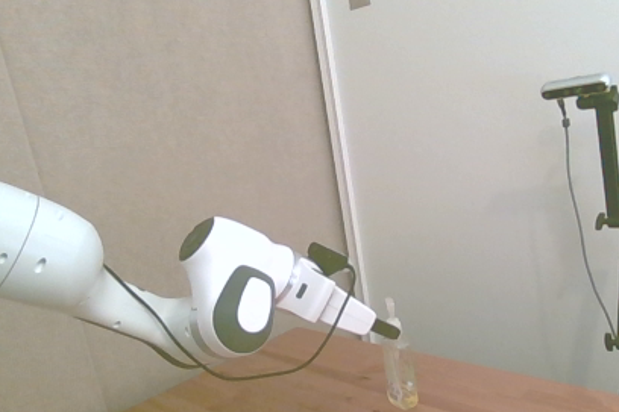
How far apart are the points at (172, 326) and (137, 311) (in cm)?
5.2
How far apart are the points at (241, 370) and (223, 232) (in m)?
0.172
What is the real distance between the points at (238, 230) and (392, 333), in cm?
29.7
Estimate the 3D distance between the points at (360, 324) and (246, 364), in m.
0.177
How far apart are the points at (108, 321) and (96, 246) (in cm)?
10.0
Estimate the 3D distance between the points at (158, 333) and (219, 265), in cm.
12.1
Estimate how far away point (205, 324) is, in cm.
70.4
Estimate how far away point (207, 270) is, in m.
0.748
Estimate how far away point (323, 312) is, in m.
0.805
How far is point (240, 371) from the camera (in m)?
0.704
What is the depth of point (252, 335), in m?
0.699
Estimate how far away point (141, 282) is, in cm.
58.5
